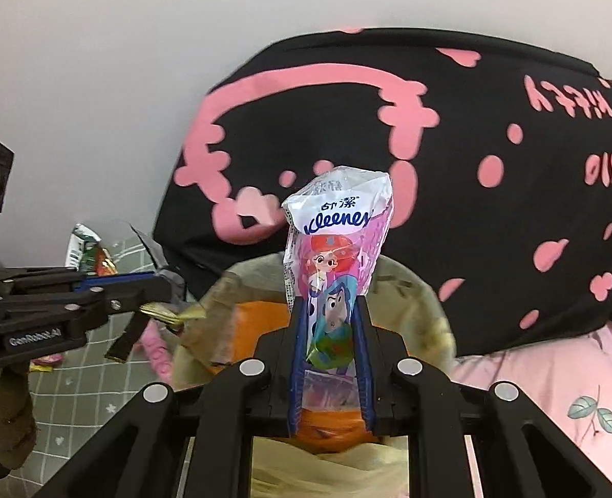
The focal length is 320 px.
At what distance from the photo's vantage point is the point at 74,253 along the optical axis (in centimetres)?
42.2

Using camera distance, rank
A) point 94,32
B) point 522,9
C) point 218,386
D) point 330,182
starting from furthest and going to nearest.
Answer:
point 522,9 → point 94,32 → point 330,182 → point 218,386

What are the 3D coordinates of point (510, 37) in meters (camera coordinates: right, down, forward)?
(0.351, -0.362, 0.369)

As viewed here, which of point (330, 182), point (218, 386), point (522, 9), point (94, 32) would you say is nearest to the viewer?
point (218, 386)

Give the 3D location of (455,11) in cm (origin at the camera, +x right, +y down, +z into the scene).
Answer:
(22.4, -36.2, 34.4)

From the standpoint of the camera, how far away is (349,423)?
20.6 cm

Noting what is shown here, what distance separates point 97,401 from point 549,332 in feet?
2.610

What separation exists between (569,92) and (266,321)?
0.594 metres

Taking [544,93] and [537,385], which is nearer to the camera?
[544,93]

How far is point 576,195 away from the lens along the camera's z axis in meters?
0.386

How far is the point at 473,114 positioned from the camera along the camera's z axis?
1.080 feet

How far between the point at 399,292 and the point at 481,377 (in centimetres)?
32.8

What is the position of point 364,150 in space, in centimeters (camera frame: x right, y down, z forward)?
(6.3, -10.6, 32.6)

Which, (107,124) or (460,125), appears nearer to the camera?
(460,125)

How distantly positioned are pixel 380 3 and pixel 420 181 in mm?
266

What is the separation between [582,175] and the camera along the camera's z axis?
37.2 cm

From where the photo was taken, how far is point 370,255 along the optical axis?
12.7cm

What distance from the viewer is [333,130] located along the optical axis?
0.328m

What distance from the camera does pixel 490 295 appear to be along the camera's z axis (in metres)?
0.433

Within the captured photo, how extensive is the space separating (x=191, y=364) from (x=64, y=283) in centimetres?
12.2

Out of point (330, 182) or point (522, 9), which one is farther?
point (522, 9)

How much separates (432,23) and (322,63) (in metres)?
0.201

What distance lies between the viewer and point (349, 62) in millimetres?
333
